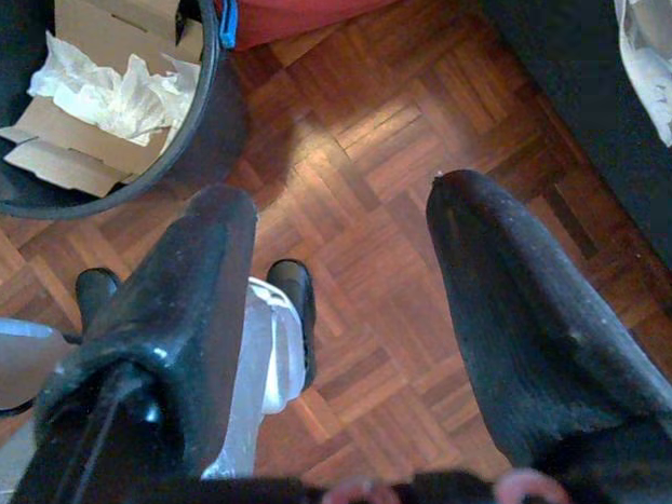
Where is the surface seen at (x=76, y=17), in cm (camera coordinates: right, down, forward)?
(-28.4, -25.6, 46.4)

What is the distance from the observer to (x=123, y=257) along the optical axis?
2.133 feet

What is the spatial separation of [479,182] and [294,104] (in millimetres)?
586

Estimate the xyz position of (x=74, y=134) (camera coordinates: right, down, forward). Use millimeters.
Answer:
(-303, -136, 493)

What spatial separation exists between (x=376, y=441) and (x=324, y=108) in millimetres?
509

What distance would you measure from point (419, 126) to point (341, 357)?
362 millimetres

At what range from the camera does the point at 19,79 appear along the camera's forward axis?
0.482m

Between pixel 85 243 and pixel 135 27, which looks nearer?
pixel 135 27

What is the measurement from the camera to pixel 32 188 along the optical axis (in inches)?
17.37

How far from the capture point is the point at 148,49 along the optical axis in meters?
0.471

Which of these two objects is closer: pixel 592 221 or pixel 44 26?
pixel 44 26

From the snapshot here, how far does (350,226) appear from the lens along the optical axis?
2.095 ft

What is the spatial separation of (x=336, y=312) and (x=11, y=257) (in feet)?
1.663

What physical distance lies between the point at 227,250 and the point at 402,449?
67.3cm

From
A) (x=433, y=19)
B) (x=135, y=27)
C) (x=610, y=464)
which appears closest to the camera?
(x=610, y=464)

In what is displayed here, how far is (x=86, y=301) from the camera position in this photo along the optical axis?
0.631m

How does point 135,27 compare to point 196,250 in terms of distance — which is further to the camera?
point 135,27

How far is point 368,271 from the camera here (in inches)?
25.28

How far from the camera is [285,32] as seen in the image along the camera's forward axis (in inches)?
23.10

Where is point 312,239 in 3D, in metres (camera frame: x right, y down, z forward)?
(-0.035, -0.020, 0.642)

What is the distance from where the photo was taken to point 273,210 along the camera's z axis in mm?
643

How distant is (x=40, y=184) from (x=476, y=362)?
51.4cm

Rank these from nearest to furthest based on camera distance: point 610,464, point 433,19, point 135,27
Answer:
1. point 610,464
2. point 135,27
3. point 433,19
